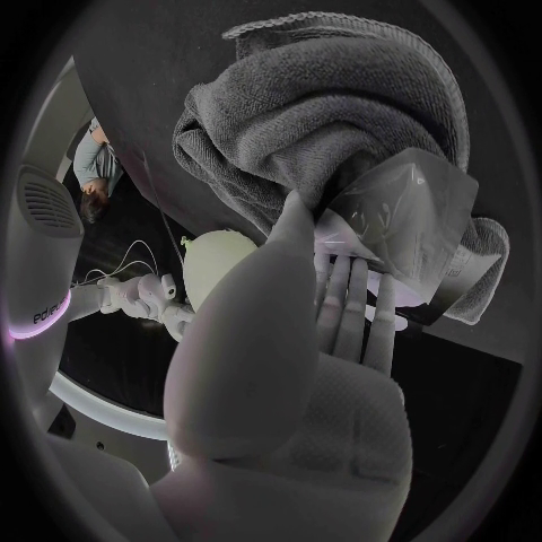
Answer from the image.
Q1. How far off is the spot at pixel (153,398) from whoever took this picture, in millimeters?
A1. 1055 millimeters

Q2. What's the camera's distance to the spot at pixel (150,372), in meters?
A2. 1.033 meters

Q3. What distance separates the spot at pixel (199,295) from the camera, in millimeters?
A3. 238 millimeters

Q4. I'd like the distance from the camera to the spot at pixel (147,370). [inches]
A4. 39.9 inches

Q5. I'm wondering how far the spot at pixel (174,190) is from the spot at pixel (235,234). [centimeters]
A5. 15.3 centimeters

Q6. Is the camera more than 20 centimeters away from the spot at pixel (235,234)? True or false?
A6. true

